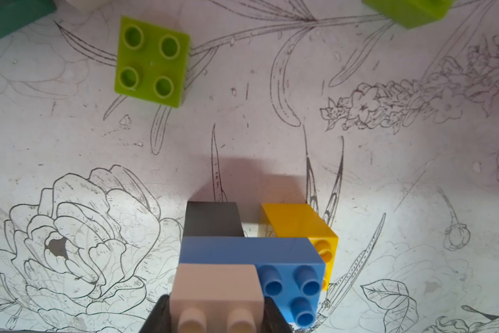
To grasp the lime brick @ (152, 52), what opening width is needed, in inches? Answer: 1.2 in
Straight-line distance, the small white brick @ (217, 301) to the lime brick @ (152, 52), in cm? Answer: 10.1 cm
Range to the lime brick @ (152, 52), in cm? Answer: 10.7 cm
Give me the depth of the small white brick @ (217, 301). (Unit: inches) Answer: 3.0 in
